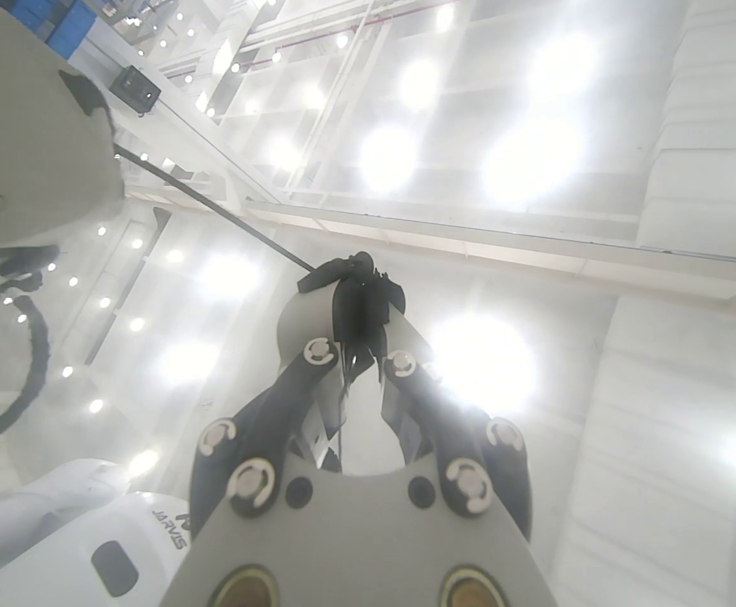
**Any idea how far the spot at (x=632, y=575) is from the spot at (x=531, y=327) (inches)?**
around 61.1in

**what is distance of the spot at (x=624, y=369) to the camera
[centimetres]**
around 181.7cm

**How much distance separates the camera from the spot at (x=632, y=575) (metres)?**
around 1.516m

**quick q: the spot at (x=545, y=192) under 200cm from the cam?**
no

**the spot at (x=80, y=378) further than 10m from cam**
no

